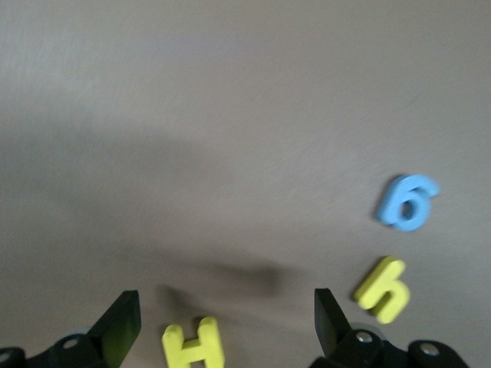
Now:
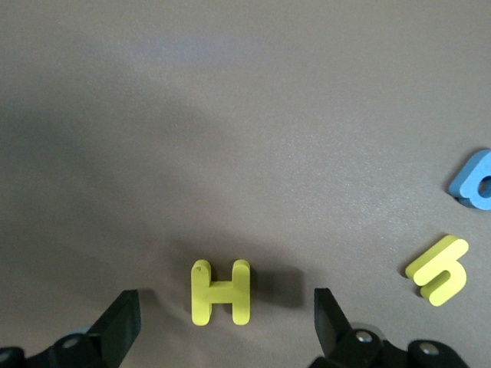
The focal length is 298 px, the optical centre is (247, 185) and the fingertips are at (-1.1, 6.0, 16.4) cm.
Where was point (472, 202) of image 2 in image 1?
[399, 225]
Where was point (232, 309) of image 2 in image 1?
[204, 364]
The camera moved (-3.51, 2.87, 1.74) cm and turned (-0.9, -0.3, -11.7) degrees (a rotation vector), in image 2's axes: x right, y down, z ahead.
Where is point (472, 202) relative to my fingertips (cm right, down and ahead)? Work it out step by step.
Same point in image 1: (399, 225)
Lens distortion: small
With the camera's turn undone = (399, 225) rotated by (0.9, 0.3, 11.7) degrees = (390, 250)
Disparity in x = 390 - 472 = -82 px
Pixels from centre = 390 - 247 = 143 px
Depth = (focal length × move right - pixels from centre × move ahead) / disparity = (298 × (-3.51) - 143 × 1.74) / (-82) = (-1045.98 - 248.82) / (-82) = -1294.8 / (-82) = 15.8 cm
Right of the camera ≈ 12.1 cm
Down from the camera ≈ 0.9 cm
Offset = (right, down, depth) - fingertips = (12.1, 0.9, 15.8) - (-1.1, 6.0, 16.4) = (13.2, -5.1, -0.6) cm
Would the fingertips close on that exact spot? no
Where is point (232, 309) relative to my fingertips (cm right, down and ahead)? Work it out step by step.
Same point in image 1: (204, 364)
Lens distortion: small
With the camera's turn undone = (204, 364) rotated by (0.9, 0.3, 11.7) degrees = (171, 345)
Disparity in x = 171 - 232 = -61 px
Pixels from centre = 171 - 247 = -76 px
Depth = (focal length × move right - pixels from centre × move ahead) / disparity = (298 × (-3.51) - (-76) × 1.74) / (-61) = (-1045.98 - (-132.24)) / (-61) = -913.74 / (-61) = 15.0 cm
Right of the camera = (x - centre x) × depth / focal length = (232 - 247) × 15.0 / 298 = -0.8 cm
Down from the camera = (y - centre y) × depth / focal length = (309 - 185) × 15.0 / 298 = 6.2 cm
Offset = (right, down, depth) - fingertips = (-0.8, 6.2, 15.0) - (-1.1, 6.0, 16.4) = (0.3, 0.2, -1.4) cm
Would the fingertips close on that exact spot? yes
